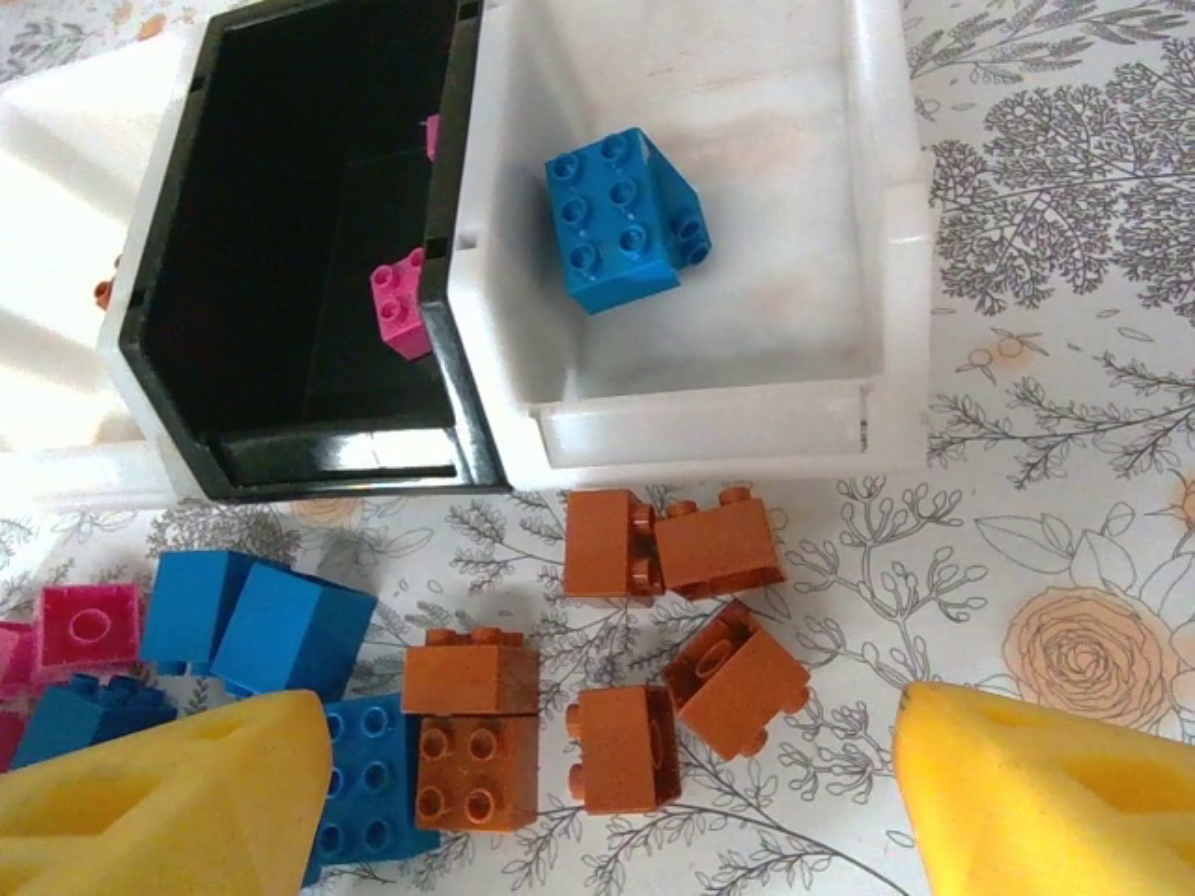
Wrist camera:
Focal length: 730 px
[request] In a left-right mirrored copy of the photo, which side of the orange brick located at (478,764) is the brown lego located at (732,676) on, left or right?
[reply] Left
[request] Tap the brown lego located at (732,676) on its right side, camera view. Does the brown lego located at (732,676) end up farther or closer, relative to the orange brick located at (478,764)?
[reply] Closer
